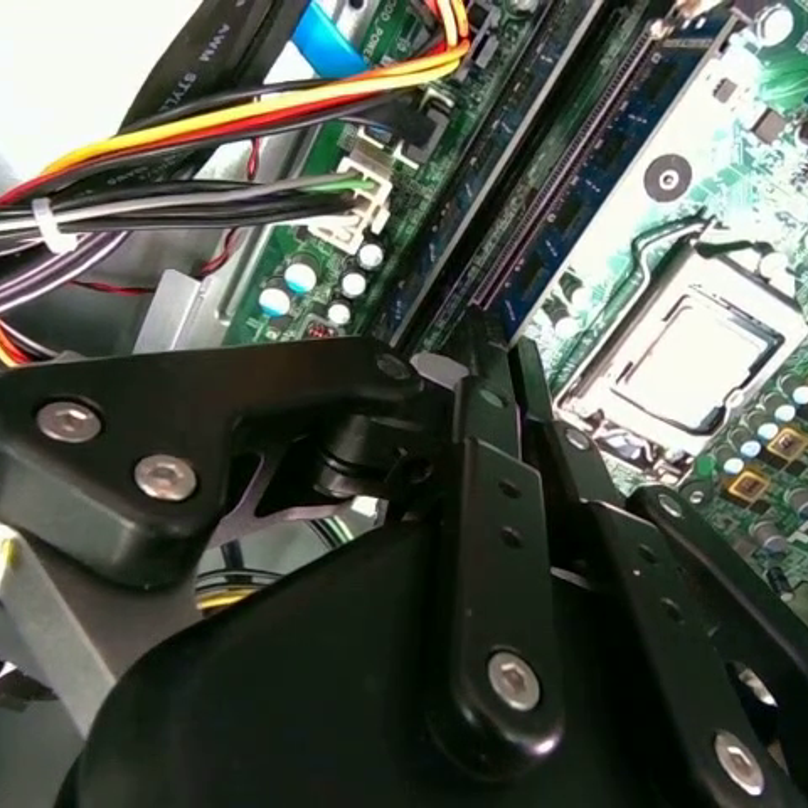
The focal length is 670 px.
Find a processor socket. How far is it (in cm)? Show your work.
Location: (707, 332)
Edges: (614, 432), (756, 274)
Size in the image = √((756 - 614)² + (432 - 274)²) = 212 px
Actual size ≈ 5.8 cm
Distance from the camera = focal length × actual size / size in the image = 670 × 5.8 / 212 = 18.3 cm
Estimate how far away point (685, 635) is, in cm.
8.4
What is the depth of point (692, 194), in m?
0.17
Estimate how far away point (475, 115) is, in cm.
15.5
